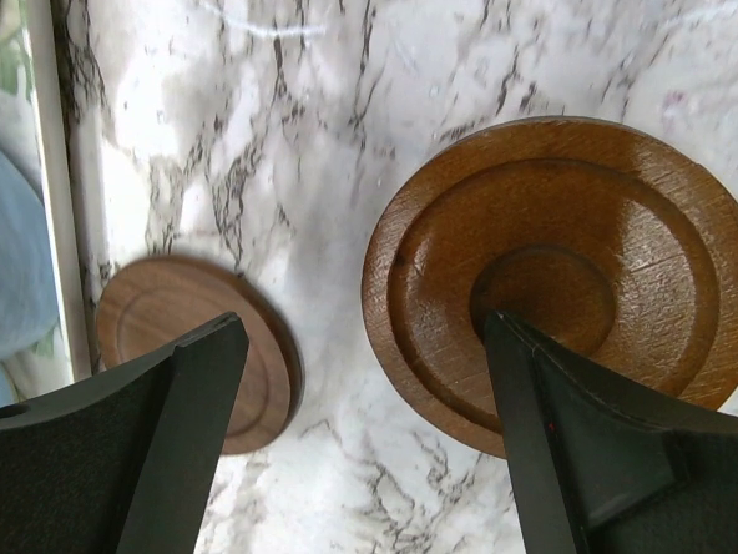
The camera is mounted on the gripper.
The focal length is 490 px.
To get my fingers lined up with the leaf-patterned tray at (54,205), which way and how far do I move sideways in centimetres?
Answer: left by 11.4 centimetres
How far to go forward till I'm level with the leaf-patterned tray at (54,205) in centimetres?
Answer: ~4.8 centimetres
